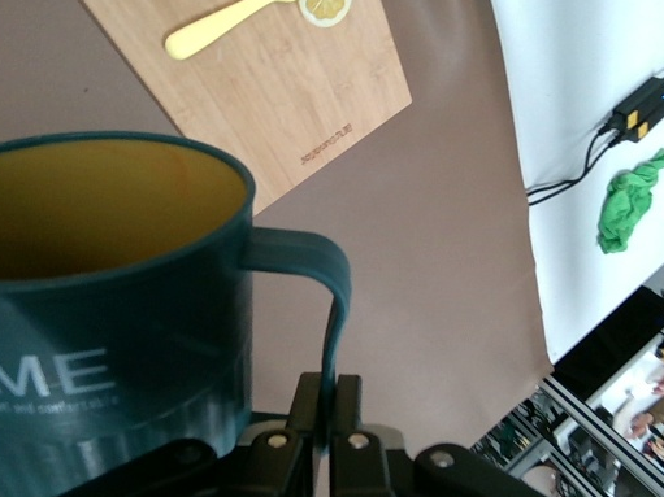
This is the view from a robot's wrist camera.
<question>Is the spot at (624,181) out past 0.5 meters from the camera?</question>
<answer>yes</answer>
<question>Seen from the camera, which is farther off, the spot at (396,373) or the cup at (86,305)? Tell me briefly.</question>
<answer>The spot at (396,373), by depth.</answer>
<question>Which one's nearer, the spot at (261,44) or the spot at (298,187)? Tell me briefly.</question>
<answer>the spot at (261,44)</answer>
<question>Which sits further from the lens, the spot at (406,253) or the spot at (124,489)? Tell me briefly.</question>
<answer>Probably the spot at (406,253).</answer>
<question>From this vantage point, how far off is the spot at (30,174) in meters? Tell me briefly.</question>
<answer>I'd say 0.150 meters.</answer>
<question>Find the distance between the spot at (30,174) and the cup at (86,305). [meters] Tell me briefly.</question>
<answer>Approximately 0.077 meters.</answer>
